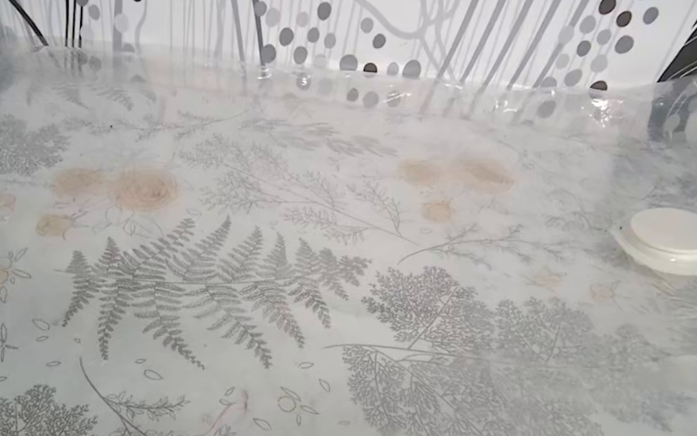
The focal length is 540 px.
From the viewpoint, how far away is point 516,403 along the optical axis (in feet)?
0.801

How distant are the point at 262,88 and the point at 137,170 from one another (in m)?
0.140

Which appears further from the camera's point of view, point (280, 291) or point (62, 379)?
point (280, 291)

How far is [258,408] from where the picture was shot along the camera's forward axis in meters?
0.214

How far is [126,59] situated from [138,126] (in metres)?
0.102

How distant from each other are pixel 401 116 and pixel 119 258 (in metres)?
0.239

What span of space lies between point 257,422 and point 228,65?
0.308 m

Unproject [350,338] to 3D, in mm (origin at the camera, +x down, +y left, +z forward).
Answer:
(52, 0, 253)

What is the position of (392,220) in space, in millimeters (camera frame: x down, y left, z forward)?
(3, -22, 327)

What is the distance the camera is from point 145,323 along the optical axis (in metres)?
0.235

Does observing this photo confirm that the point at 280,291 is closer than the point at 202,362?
No

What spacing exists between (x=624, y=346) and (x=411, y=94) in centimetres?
24.3

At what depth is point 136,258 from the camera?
0.869 feet

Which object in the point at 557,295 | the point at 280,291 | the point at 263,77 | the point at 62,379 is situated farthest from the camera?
the point at 263,77

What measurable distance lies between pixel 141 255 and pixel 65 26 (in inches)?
9.89

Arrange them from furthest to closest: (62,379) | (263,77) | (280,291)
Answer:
(263,77)
(280,291)
(62,379)

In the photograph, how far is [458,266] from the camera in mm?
306

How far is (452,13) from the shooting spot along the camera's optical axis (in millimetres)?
438

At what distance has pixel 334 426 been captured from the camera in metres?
0.215

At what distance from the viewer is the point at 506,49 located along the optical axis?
0.454m

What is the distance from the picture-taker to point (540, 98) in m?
0.474

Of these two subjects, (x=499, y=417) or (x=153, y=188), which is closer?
(x=499, y=417)

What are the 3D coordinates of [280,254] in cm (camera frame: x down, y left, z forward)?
(1.9, 3.7, 28.8)
